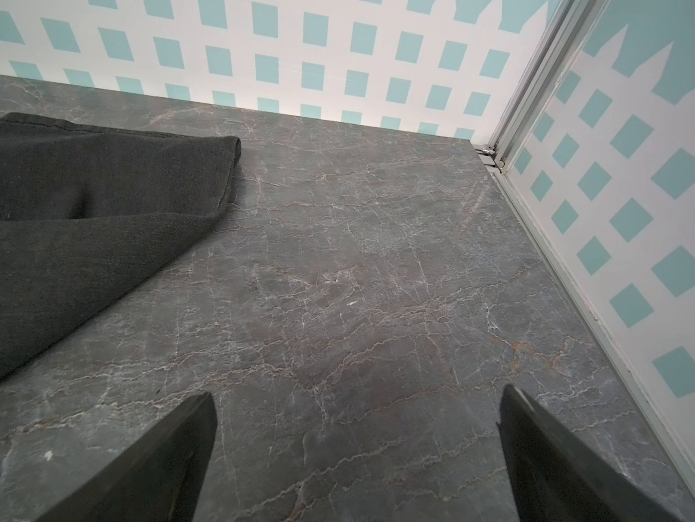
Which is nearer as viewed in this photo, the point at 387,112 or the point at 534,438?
the point at 534,438

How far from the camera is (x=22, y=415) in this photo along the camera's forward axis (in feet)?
0.501

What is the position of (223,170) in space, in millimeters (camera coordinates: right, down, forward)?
(-119, -81, 282)

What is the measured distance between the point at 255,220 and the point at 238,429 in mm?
162

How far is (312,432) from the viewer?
6.57 inches

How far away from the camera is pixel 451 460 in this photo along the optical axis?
169mm

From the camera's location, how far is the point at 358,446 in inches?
6.54

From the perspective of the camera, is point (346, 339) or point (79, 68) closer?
point (346, 339)

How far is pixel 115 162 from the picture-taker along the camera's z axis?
267 mm

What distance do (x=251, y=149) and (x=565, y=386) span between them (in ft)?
1.206

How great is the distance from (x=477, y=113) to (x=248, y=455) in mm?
492

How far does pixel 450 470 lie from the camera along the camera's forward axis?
16.6 cm

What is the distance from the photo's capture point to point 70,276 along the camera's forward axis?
198mm

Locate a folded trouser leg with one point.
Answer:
(53,216)

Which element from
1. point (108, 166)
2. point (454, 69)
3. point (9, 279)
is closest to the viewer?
point (9, 279)

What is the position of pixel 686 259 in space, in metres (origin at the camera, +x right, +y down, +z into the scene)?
(0.273, -0.001, 0.230)

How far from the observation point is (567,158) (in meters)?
0.339

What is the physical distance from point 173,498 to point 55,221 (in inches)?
8.60
